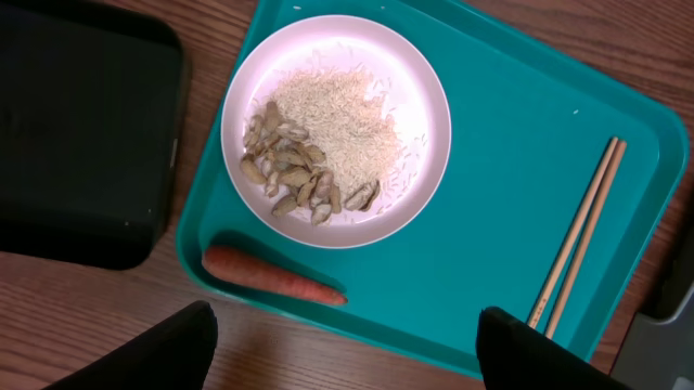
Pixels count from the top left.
Input: Range to the point at x=348, y=62 in m? Leave out the unit.
Output: 0.292
Input: If I'm looking through this camera, how far away is the point at x=523, y=78 in m? Leave out the unit.
Output: 0.316
Input: Between the point at x=143, y=152 and the point at x=60, y=98, how far is it in m? Leave out the unit.
Output: 0.073
Input: Hey, which is nearer the camera, the point at x=253, y=111 or the point at x=654, y=139?
Output: point at x=253, y=111
Input: At what distance from the camera does the point at x=60, y=98 appear in m? Leave out the unit.
Output: 0.275
Input: For this image, is the point at x=294, y=335 less than 0.2 metres away from the camera? Return a boolean.
Output: false
Input: Give me the range from the camera to the point at x=143, y=152. Report lengths in m. Leave out the unit.
Output: 0.288
